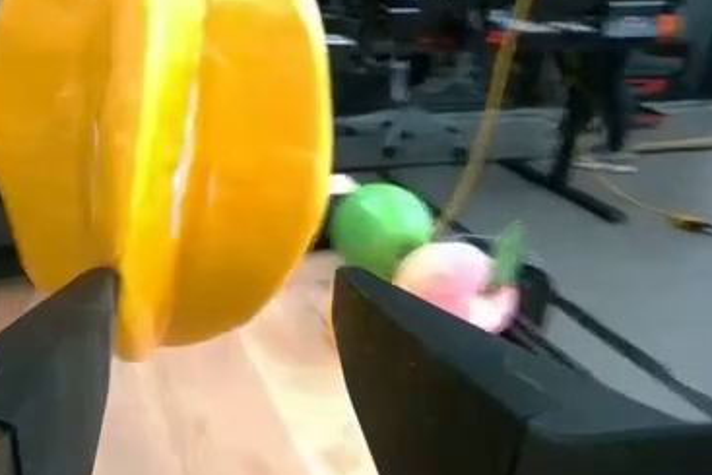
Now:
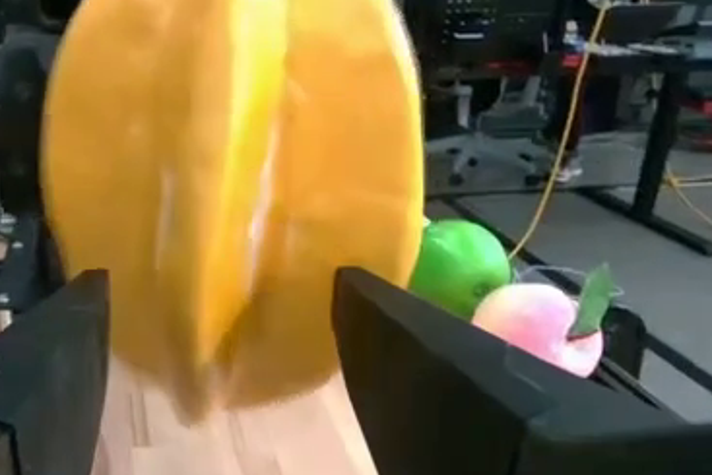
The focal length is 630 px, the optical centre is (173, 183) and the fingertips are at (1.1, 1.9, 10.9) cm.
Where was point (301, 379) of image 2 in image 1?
[224, 325]
